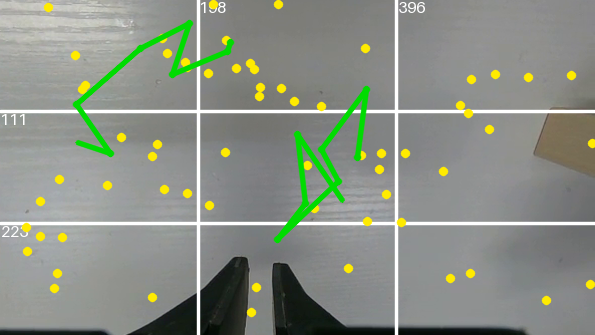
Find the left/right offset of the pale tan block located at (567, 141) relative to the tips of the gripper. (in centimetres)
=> right 17.5cm
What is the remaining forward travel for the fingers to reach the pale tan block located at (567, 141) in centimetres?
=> about 9.9cm
